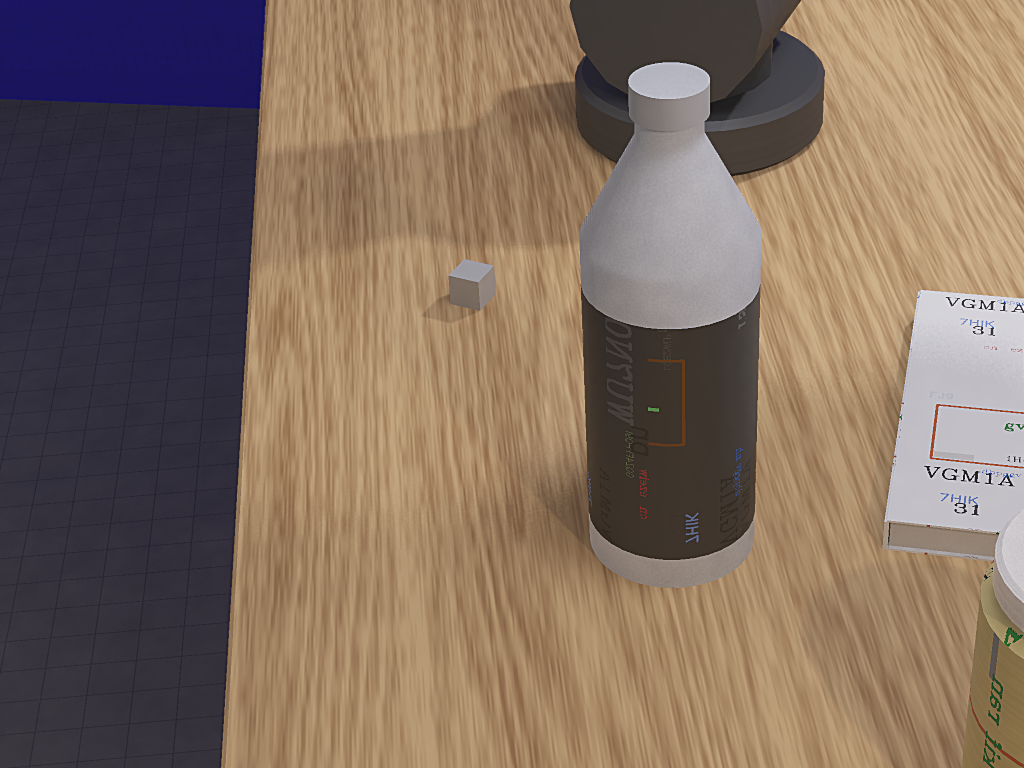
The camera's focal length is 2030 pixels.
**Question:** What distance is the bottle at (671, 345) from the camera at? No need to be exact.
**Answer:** The bottle at (671, 345) lies at roughly 0.77 metres from the camera.

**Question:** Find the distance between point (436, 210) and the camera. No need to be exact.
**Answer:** Along the camera's viewing axis, point (436, 210) is 1.10 metres out.

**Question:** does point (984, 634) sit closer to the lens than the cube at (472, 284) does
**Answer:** yes

